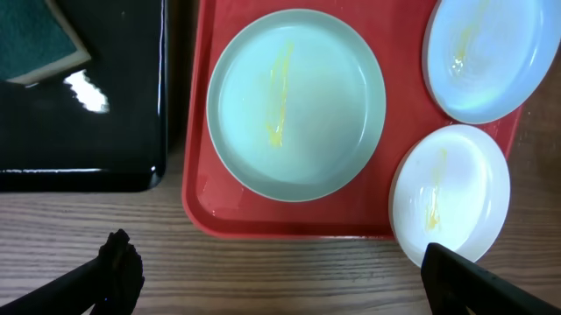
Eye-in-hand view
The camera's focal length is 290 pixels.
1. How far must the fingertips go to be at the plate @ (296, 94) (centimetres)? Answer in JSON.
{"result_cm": 21.9}
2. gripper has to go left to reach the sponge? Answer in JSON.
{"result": true}
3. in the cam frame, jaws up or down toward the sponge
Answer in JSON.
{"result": "up"}
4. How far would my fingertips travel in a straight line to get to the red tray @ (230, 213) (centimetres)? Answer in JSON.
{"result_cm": 21.2}
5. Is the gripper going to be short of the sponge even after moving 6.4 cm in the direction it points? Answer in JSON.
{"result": true}
